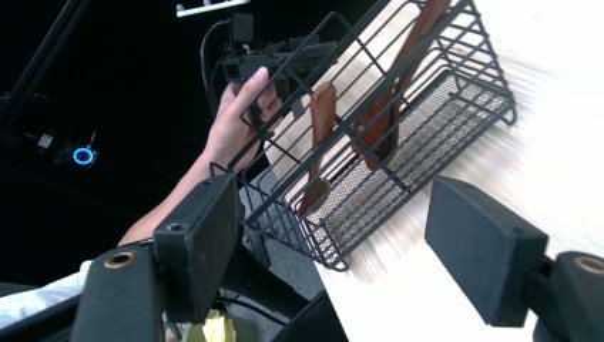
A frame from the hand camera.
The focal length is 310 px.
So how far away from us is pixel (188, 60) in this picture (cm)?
Somewhere near 97.4 cm.
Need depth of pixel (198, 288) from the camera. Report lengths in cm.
That's 7.0 cm.
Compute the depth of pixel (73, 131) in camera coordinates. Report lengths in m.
It's about 1.010 m away.
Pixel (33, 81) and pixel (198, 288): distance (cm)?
About 105.2 cm.
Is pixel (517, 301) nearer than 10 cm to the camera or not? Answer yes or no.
yes
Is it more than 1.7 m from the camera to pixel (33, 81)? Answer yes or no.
no
